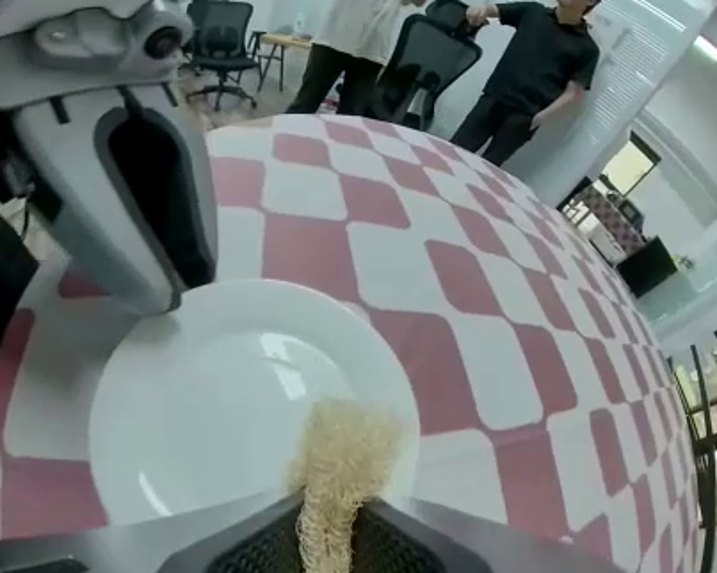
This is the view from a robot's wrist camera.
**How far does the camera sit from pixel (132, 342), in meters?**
around 0.101m

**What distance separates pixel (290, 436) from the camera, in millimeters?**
around 105mm

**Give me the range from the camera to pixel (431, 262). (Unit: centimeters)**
around 22.9cm

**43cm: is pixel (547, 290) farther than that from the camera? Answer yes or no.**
no

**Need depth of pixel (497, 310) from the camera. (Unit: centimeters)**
around 22.0cm

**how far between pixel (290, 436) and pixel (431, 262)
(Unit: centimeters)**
around 17.9cm

